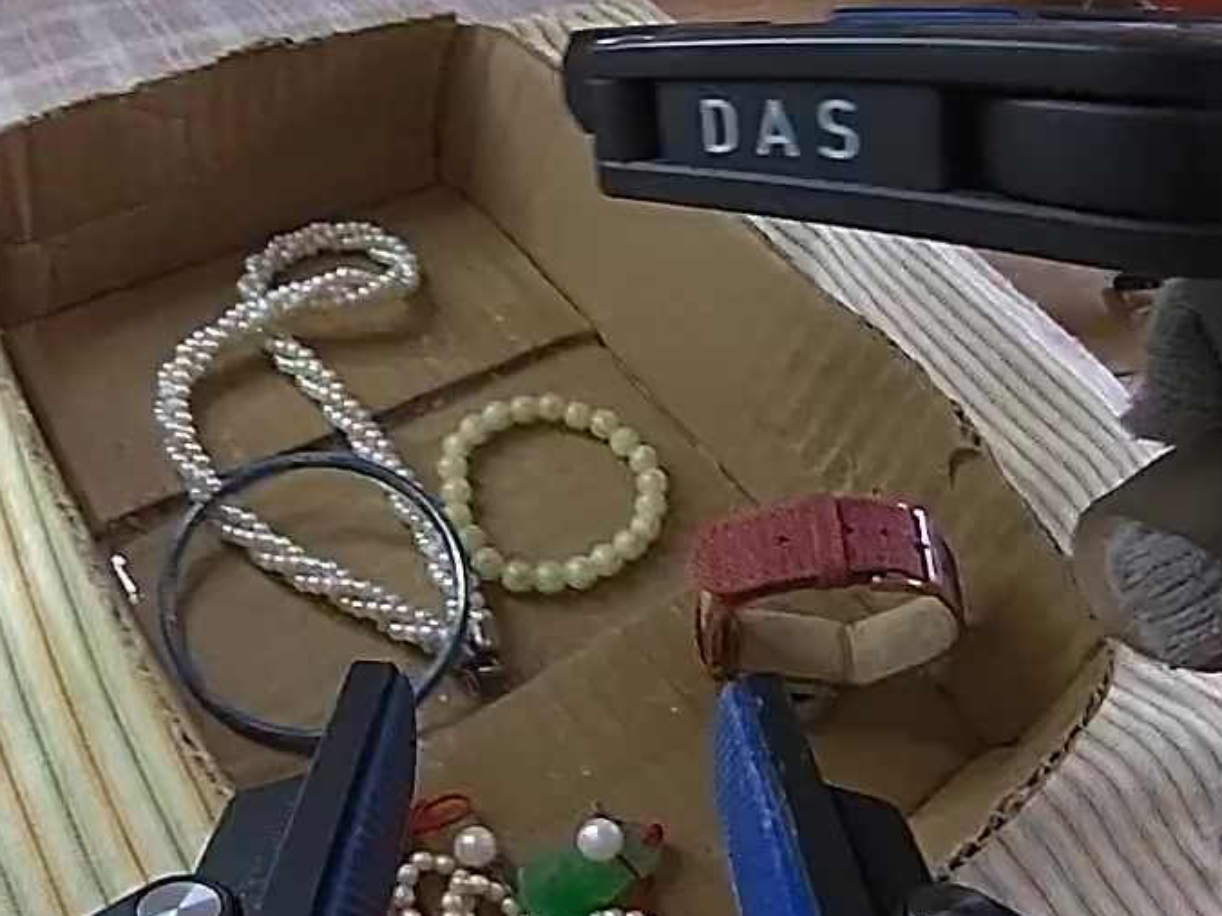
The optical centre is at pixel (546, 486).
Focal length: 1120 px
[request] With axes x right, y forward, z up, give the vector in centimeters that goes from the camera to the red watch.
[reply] (4.7, 21.3, -2.5)
